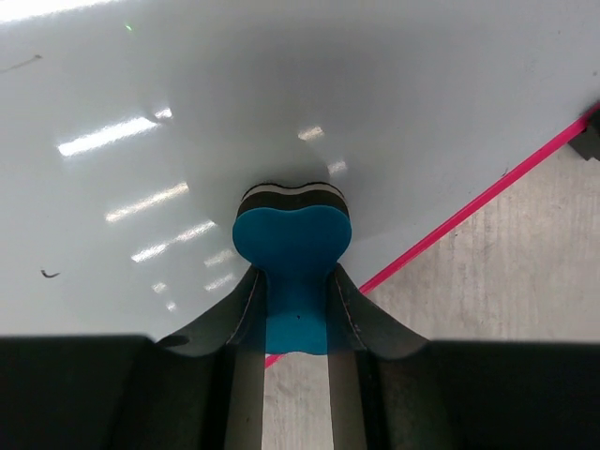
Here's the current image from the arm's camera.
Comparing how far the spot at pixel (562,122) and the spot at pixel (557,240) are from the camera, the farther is the spot at pixel (557,240).
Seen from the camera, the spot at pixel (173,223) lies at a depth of 13.7 cm.
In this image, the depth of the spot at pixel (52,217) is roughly 12.6 cm.
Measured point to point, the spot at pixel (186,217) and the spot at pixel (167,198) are 1.0 cm apart.
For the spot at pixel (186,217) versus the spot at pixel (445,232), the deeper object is the spot at pixel (445,232).
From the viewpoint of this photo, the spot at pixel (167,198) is 13.1 cm away.
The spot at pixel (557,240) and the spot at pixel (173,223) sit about 18.5 cm from each other.
